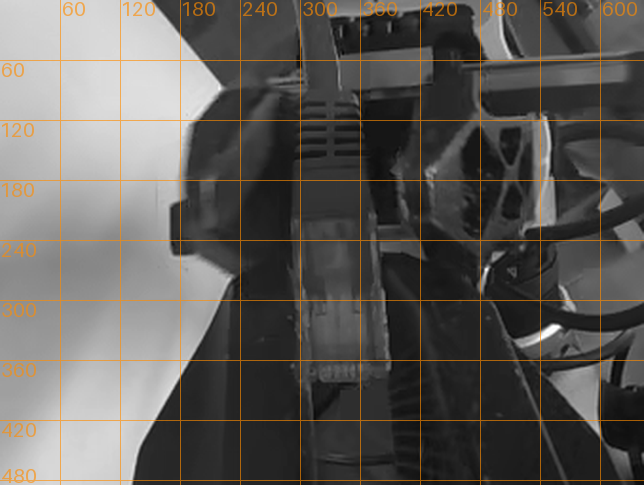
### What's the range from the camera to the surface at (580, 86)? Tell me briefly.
About 0.123 m.

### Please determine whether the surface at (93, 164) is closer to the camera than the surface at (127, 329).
No

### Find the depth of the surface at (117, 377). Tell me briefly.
0.331 m.

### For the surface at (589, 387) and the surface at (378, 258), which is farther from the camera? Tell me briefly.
The surface at (589, 387), by depth.

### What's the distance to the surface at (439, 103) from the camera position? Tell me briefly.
Looks like 0.110 m.

